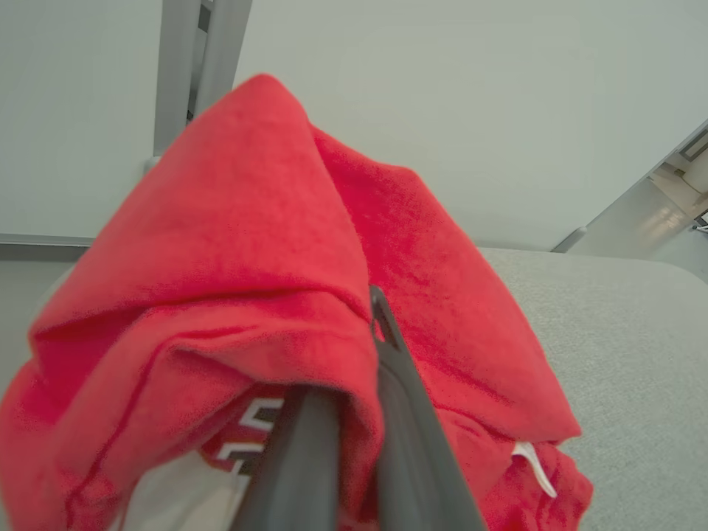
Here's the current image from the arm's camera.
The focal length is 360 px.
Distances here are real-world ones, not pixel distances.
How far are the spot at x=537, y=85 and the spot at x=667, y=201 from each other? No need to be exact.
400 cm
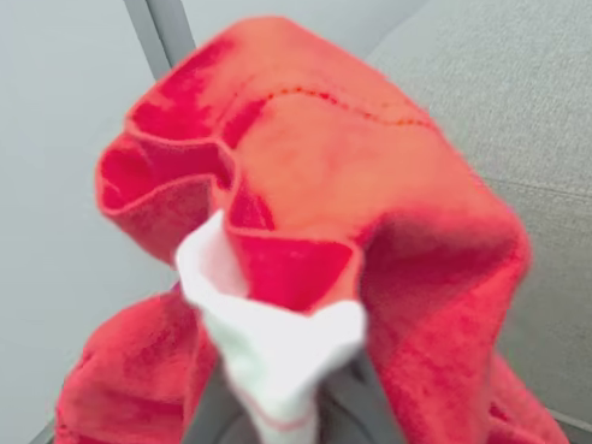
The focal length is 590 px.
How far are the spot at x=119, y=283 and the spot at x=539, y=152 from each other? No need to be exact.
50 cm
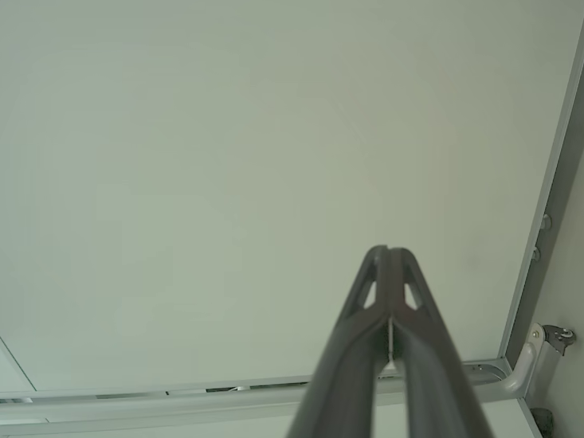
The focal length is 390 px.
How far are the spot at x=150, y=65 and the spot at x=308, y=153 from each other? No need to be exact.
28 cm
